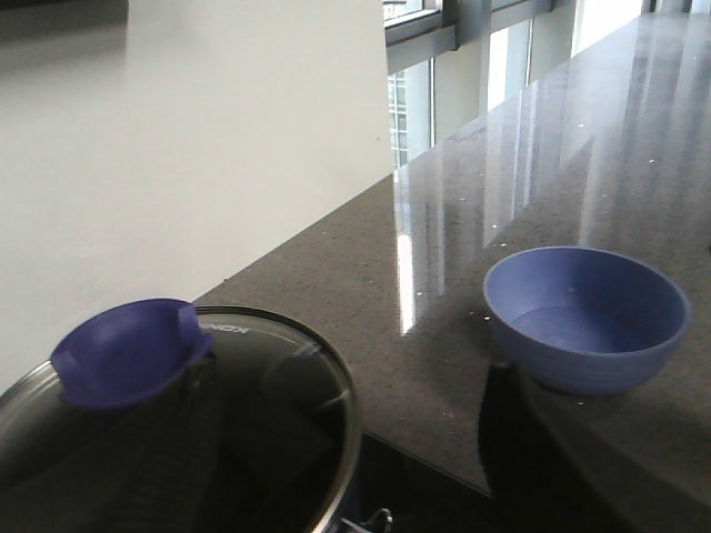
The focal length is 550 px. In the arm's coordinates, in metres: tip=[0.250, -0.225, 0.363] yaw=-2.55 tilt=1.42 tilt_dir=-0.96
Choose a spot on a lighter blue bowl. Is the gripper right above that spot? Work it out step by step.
Lighter blue bowl: at (588, 318)
Where the gripper would land: below the picture
Gap right in the picture ~ 0.191 m
Gap up in the picture ~ 0.311 m
Picture right, in the arm's axes = (cos(yaw), sin(yaw)) = (cos(-2.55), sin(-2.55)) = (-0.830, -0.558)
Picture up, in the arm's axes = (-sin(yaw), cos(yaw)) = (0.558, -0.830)
Move = gap right * picture right + gap up * picture up = 0.191 * (-0.830, -0.558) + 0.311 * (0.558, -0.830) = (0.015, -0.365) m
New position = tip + move = (0.250, -0.225) + (0.015, -0.365) = (0.265, -0.590) m
Length of the move = sqrt(0.015**2 + (-0.365)**2) = 0.365 m
Lined up (within 0.02 m)? 0.365 >= 0.02, so no
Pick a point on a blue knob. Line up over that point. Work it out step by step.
Blue knob: at (128, 351)
Where the gripper would land: below the picture
Gap right in the picture ~ -0.101 m
Gap up in the picture ~ 0.098 m
Picture right, in the arm's axes = (cos(yaw), sin(yaw)) = (cos(-2.55), sin(-2.55)) = (-0.830, -0.558)
Picture up, in the arm's axes = (-sin(yaw), cos(yaw)) = (0.558, -0.830)
Move = gap right * picture right + gap up * picture up = -0.101 * (-0.830, -0.558) + 0.098 * (0.558, -0.830) = (0.139, -0.025) m
New position = tip + move = (0.250, -0.225) + (0.139, -0.025) = (0.389, -0.250) m
Length of the move = sqrt(0.139**2 + (-0.025)**2) = 0.141 m
Already lined up (within 0.02 m)? 0.141 >= 0.02, so no
